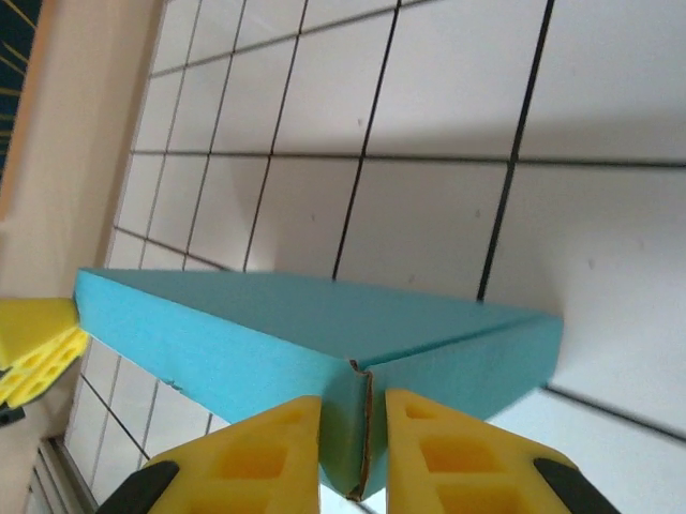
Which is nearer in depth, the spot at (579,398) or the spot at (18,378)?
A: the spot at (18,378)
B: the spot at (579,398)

B

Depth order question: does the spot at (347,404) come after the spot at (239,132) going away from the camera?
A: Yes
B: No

B

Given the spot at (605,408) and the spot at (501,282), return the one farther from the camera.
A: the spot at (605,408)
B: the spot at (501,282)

B

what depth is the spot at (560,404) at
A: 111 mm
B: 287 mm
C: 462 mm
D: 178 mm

D

